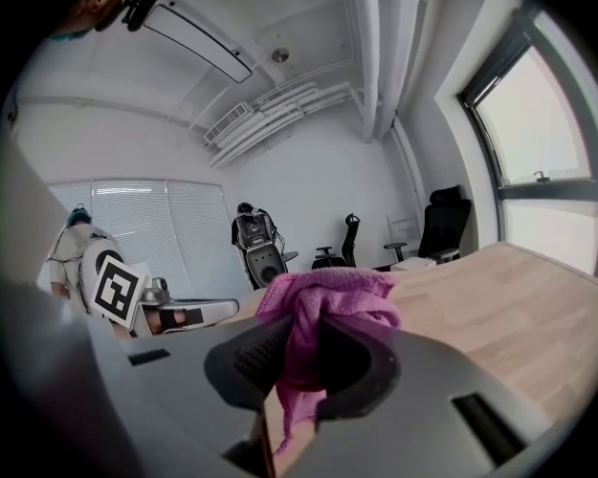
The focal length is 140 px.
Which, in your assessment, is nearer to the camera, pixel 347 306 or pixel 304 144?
pixel 347 306

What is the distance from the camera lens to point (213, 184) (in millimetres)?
2402

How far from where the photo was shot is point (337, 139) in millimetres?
1905

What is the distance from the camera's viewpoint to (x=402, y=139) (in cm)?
121.0

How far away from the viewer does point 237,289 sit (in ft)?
7.991

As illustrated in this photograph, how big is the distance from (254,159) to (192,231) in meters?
1.700

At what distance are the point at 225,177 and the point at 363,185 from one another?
8.494 feet

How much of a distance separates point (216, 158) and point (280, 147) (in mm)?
1172

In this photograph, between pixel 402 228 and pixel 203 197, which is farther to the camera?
pixel 203 197

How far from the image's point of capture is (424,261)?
923 mm

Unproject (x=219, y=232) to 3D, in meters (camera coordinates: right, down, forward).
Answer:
(-1.406, -0.111, 2.385)

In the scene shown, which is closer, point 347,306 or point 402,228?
point 347,306

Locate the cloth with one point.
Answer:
(326, 298)

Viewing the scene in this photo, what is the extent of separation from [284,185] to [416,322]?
7.937 feet

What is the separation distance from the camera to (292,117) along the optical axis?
5.876 ft

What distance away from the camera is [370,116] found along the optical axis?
1.143 metres

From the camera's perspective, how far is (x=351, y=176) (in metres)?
1.927

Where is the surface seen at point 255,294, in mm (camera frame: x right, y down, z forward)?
(-253, 326, 796)
